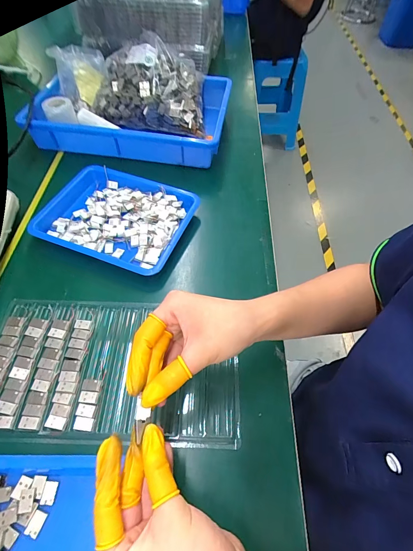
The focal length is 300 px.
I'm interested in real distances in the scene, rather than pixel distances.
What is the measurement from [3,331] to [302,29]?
189.2 cm

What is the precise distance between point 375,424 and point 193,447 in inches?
7.14

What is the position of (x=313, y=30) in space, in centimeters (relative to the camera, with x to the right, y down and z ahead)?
(54.7, -125.0, 153.6)

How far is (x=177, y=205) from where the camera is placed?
488 mm

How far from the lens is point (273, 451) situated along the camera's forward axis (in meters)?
0.309

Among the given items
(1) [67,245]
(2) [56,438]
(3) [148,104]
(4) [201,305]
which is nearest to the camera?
(4) [201,305]

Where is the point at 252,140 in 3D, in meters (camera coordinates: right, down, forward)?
(0.094, -0.276, 0.617)

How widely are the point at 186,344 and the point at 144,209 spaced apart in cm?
29.5

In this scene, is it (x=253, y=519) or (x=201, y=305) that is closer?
(x=201, y=305)

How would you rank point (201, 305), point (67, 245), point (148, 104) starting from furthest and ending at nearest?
point (148, 104), point (67, 245), point (201, 305)

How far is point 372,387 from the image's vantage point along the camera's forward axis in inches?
8.98

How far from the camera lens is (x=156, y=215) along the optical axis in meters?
0.473

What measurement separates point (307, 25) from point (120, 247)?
66.31 inches

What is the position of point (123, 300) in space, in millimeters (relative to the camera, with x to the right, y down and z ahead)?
(-112, 33, 405)

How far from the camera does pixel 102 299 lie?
403 mm

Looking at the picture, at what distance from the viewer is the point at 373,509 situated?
7.56 inches

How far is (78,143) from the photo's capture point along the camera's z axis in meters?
0.554

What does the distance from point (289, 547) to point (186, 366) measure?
7.71 inches

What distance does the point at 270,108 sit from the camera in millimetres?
1993

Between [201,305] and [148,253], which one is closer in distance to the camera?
[201,305]

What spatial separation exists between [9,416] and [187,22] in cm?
80.0

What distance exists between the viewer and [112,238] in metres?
0.456

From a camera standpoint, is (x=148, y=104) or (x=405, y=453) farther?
(x=148, y=104)
